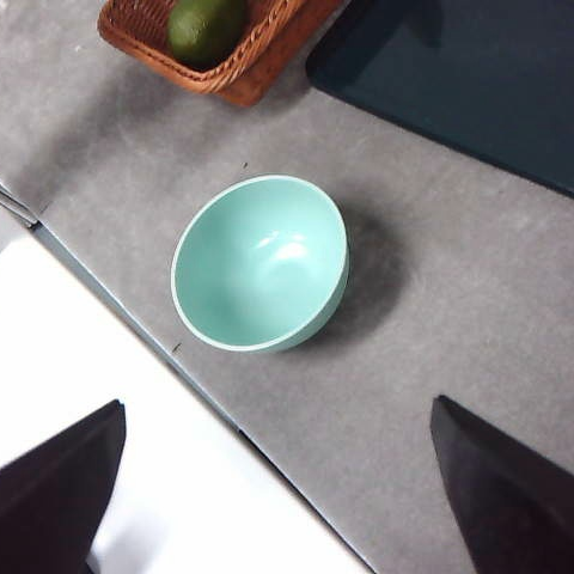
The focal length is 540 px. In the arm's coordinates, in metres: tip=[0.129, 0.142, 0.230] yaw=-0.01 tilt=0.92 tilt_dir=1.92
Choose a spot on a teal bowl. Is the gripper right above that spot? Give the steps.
Teal bowl: at (260, 269)
Spot straight below the gripper: (436, 500)
Gap right in the picture ≈ -0.104 m
Gap up in the picture ≈ 0.158 m
Picture right, in the arm's axes = (cos(yaw), sin(yaw)) = (cos(-0.01), sin(-0.01)) = (1.000, -0.010)
Picture up, in the arm's axes = (-sin(yaw), cos(yaw)) = (0.010, 1.000)
Move = gap right × picture right + gap up × picture up = -0.104 × (1.000, -0.010) + 0.158 × (0.010, 1.000) = (-0.102, 0.159) m
New position = tip + move = (0.129, 0.142) + (-0.102, 0.159) = (0.027, 0.301) m
Length of the move = √((-0.102)² + 0.159²) = 0.189 m
Lined up (within 0.02 m)? 0.189 ≥ 0.02, so no
